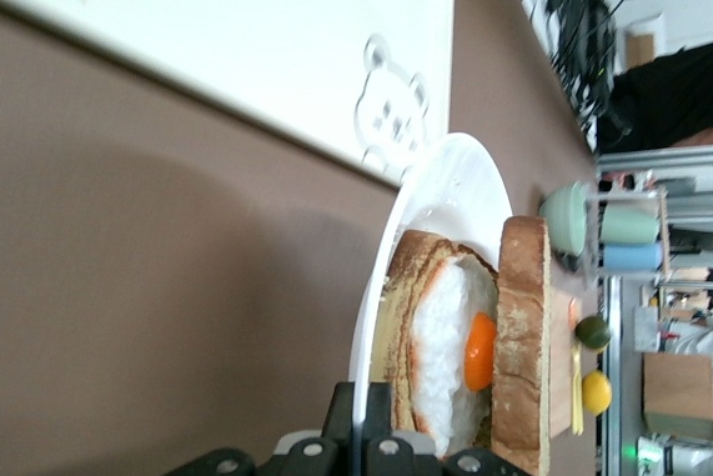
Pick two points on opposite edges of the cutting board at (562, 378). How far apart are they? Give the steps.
Actual span ≈ 24.1 cm
Endpoints: (560, 433), (566, 293)
Span in the image = √((566 - 560)² + (433 - 293)²) = 140 px
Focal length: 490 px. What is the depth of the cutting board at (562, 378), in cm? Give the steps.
Distance = focal length · actual span / span in the image = 490 · 24.1 / 140 = 84.3 cm
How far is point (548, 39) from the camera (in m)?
0.908
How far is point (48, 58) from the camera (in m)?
0.180
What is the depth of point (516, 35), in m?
0.713
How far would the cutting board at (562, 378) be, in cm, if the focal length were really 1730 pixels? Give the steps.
Distance = focal length · actual span / span in the image = 1730 · 24.1 / 140 = 297.8 cm
